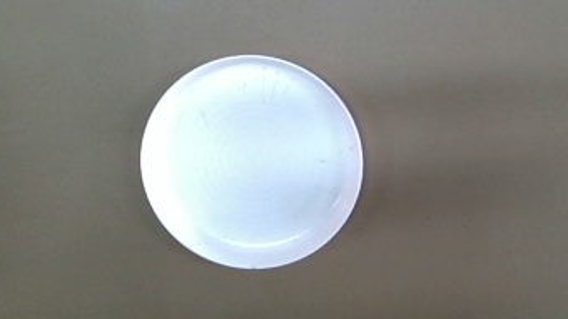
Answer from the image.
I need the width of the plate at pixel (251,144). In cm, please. ~18.5 cm.
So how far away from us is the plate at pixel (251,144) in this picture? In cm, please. ~55.3 cm.
